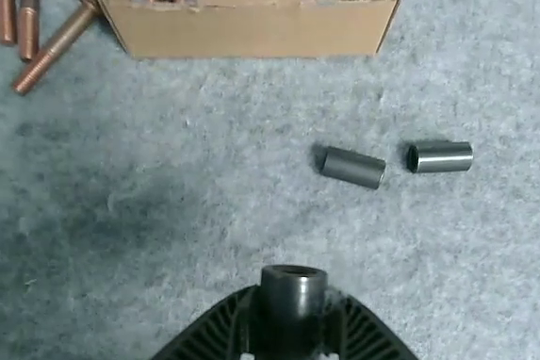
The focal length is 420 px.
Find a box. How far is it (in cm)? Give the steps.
Position in the image: (220, 24)
Opposite edges: (111, 25), (389, 25)
Size in the image = 389 − 111 = 278 px
Actual size ≈ 15.1 cm
Distance = focal length × actual size ÷ size in the image = 420 × 15.1 ÷ 278 = 22.8 cm
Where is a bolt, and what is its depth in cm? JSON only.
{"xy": [76, 24], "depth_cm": 24.4}
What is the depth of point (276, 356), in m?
0.112
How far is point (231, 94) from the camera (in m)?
0.256
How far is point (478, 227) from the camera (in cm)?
25.7
